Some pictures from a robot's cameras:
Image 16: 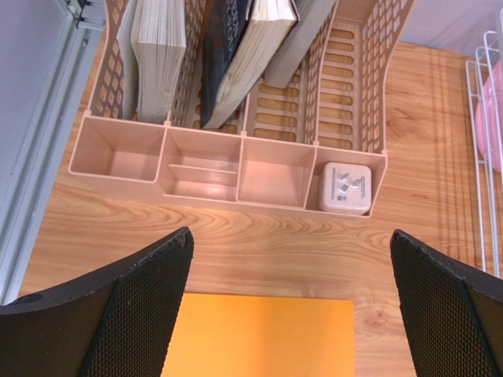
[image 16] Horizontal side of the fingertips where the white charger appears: right
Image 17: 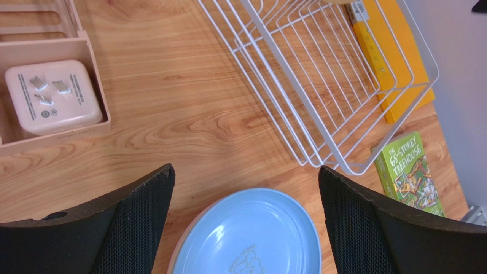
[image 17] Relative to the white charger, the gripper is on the right.
